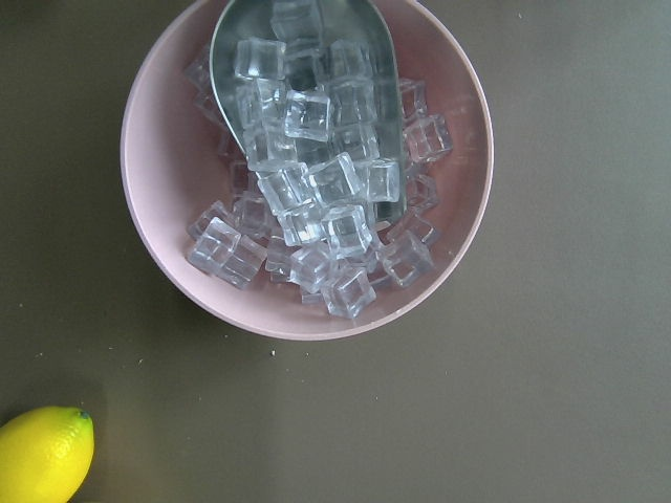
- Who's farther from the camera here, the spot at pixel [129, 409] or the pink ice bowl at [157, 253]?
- the spot at pixel [129, 409]
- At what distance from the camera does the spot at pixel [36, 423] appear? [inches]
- 12.6 in
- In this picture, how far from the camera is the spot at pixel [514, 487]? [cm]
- 36.8 cm
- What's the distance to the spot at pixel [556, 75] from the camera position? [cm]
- 35.7 cm
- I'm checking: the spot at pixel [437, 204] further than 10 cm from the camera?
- yep
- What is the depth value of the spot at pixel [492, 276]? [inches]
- 14.2 in
